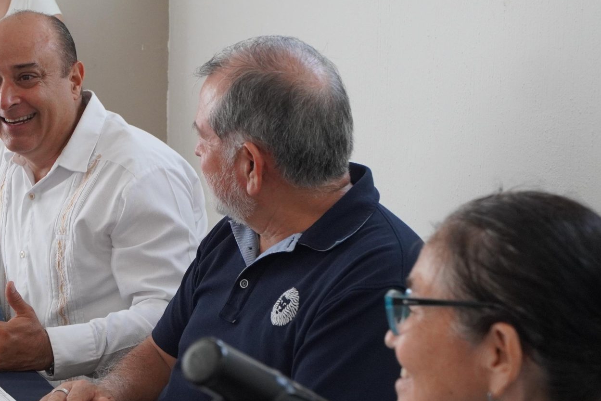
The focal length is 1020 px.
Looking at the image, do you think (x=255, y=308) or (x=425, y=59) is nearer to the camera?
(x=255, y=308)

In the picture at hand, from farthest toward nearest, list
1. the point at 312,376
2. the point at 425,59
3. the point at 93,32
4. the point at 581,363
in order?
1. the point at 93,32
2. the point at 425,59
3. the point at 312,376
4. the point at 581,363

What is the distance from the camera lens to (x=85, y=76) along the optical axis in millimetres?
3844

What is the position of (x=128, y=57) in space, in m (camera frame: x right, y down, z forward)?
(-0.67, -0.56, 3.92)

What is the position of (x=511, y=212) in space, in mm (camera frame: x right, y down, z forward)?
(215, 12, 1074)

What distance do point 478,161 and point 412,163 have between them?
246mm

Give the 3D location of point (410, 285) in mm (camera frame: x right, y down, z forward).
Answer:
(121, 94, 1150)

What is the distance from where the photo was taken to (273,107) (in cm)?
174

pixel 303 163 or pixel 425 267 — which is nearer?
pixel 425 267

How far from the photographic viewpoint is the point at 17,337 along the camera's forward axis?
1.88 metres

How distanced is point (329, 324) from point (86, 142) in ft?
3.30

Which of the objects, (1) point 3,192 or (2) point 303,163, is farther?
(1) point 3,192

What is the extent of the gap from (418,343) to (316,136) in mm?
690

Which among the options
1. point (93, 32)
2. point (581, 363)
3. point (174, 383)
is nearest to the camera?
point (581, 363)

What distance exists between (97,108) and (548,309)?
1.60m

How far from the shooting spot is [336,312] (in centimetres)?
158

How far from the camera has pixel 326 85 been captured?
178cm

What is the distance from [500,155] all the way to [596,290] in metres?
1.12

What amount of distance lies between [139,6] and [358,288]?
8.50ft

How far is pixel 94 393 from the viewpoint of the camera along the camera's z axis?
1.57 m

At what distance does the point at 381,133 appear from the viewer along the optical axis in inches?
99.8

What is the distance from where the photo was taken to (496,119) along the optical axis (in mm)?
2142

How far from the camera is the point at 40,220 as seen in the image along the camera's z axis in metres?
2.38
